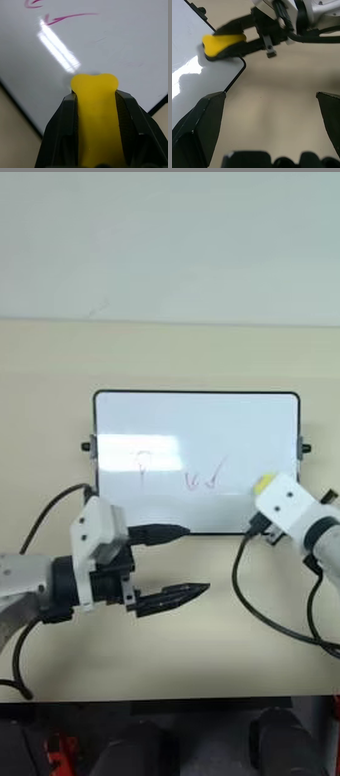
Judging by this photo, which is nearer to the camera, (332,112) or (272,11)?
(332,112)

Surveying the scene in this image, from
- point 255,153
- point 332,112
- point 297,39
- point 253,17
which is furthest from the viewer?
point 253,17

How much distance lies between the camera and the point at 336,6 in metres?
0.168

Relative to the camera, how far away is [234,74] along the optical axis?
21.8 centimetres

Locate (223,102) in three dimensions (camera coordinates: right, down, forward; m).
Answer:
(-0.024, 0.013, 0.102)

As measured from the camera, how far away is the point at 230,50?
193 millimetres

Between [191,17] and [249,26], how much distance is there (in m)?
0.093

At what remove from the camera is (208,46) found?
0.193m

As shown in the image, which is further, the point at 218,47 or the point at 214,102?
the point at 218,47

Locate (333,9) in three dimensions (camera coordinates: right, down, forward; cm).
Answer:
(9.8, -9.5, 17.0)

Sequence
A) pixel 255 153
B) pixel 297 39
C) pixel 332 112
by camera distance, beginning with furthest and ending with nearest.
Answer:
pixel 297 39 > pixel 332 112 > pixel 255 153

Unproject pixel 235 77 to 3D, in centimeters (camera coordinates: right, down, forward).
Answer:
(-3.2, -1.0, 21.7)

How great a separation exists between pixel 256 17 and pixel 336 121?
0.484 ft

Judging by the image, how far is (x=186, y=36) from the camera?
19.8 centimetres

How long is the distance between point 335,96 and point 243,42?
0.474ft

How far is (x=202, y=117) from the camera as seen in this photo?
64mm

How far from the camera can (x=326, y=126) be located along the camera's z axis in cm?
8.8

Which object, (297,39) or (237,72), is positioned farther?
(237,72)

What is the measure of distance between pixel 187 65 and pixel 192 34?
5.1 centimetres

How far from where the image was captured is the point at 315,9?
0.552 ft

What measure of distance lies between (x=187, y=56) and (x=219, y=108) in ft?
0.434

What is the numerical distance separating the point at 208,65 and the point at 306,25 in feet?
0.475

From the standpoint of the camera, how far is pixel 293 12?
0.460 ft
